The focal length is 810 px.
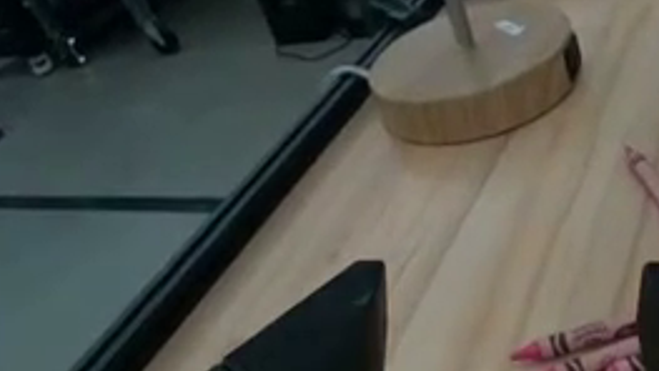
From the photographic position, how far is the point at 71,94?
3722 millimetres

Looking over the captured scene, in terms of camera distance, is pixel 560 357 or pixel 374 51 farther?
pixel 374 51

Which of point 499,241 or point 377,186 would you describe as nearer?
point 499,241

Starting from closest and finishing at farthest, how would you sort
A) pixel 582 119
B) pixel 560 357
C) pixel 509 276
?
pixel 560 357 → pixel 509 276 → pixel 582 119

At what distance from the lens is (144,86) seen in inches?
137.39

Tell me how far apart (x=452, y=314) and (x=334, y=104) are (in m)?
0.236

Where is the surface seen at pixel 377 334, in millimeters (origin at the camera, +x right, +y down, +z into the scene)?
(6, 17, 95)

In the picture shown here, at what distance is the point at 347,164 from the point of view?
52.6cm

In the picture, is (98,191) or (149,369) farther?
(98,191)

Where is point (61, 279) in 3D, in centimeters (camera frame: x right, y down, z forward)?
(-71.6, 25.3, 233.3)

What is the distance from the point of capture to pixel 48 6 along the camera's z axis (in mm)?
3923

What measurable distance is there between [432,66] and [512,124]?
0.241 feet

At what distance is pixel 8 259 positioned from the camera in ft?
8.409

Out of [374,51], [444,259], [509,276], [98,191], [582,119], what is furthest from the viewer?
[98,191]

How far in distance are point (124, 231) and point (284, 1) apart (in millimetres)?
1240

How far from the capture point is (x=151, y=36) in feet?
12.142

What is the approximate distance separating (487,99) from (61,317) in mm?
1887

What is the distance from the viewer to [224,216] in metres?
0.486

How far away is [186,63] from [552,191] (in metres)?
3.238

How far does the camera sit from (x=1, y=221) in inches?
110.86

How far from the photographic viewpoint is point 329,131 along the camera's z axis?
1.838ft

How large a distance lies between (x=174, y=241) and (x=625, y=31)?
186.1cm

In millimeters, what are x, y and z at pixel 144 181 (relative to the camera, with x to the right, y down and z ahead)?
(-577, -14, 2688)
